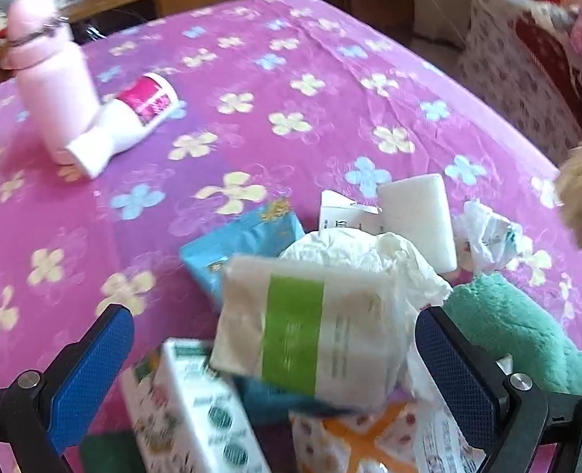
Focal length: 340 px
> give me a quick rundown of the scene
A gripper with two blue pads is over a pile of mixed wrappers and packaging on a table with a flowered cloth. A clear wrapper with a green stripe sits between the pads, with blue, white, green and orange items around it. A pink bottle and a white and pink container are off to the back left.
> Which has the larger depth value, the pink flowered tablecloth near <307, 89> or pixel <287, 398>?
The pink flowered tablecloth near <307, 89>
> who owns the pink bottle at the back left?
The photo can't tell me who owns it.
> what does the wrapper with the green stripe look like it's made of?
Thin, shiny plastic
